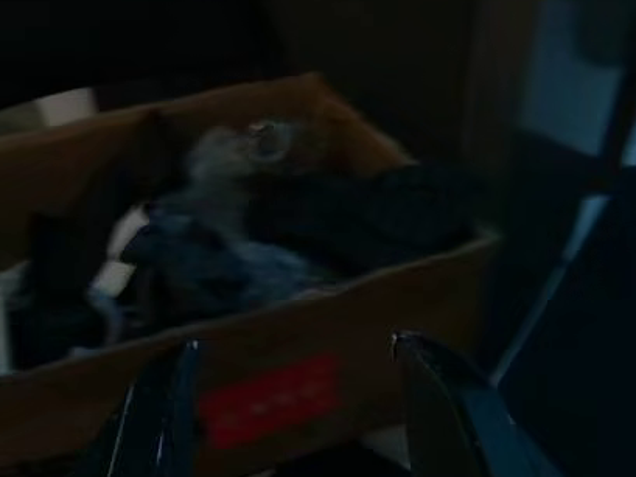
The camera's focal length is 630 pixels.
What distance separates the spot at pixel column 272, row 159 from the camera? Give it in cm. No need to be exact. approx. 49 cm
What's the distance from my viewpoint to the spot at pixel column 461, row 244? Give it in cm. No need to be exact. approx. 44 cm
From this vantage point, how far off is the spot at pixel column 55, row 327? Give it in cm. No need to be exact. approx. 44 cm
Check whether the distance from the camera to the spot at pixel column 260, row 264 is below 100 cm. yep
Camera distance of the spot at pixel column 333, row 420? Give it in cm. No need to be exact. approx. 48 cm
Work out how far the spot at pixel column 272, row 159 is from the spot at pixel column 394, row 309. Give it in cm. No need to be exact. approx. 15 cm
